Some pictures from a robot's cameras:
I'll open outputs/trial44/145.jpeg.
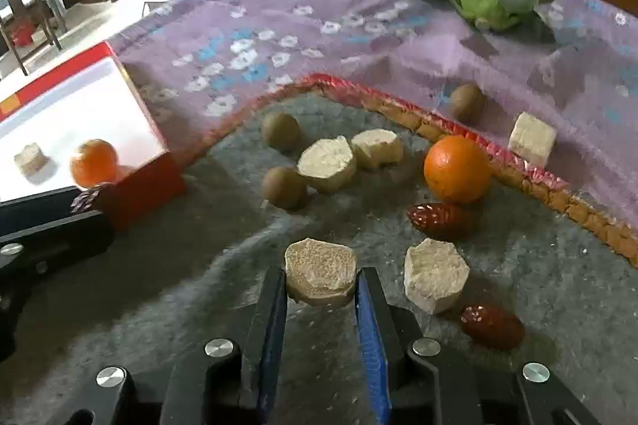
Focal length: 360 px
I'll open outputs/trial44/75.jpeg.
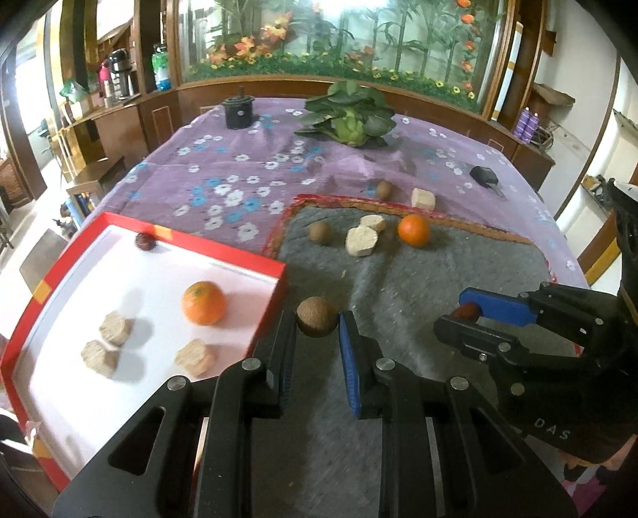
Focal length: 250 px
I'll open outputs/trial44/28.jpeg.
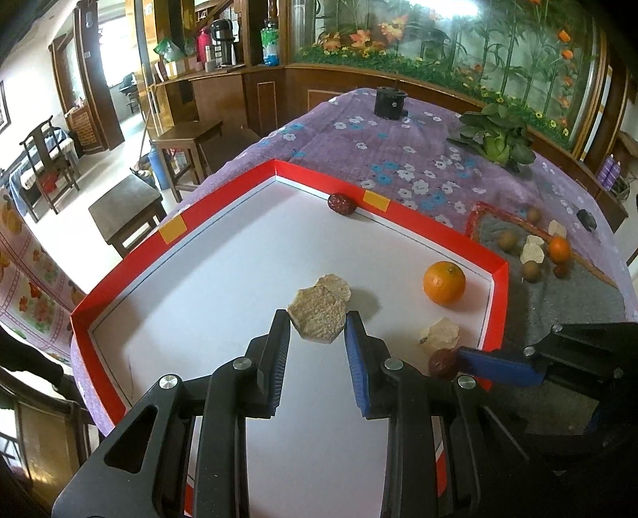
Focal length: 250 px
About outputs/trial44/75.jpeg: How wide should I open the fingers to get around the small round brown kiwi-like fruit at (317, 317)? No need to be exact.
2 cm
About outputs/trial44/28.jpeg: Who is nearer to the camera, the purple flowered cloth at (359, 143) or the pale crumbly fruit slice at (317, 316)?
the pale crumbly fruit slice
